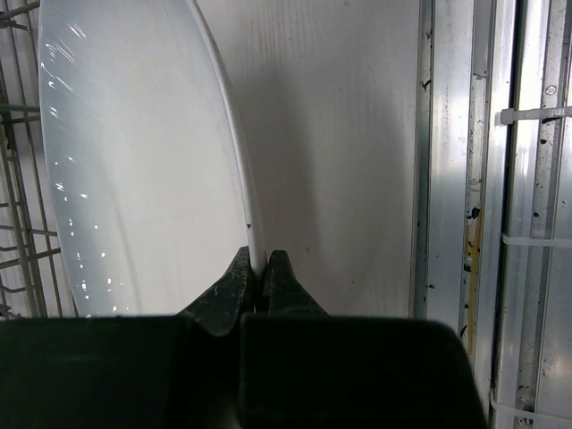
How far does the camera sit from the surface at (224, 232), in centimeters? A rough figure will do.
17 cm
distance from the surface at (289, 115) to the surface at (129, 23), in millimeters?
105 mm
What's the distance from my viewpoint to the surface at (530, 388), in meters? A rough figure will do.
0.20 m
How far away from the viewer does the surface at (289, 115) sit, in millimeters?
232 mm
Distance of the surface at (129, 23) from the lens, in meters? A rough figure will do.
0.17 m
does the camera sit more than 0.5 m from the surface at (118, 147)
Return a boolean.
false
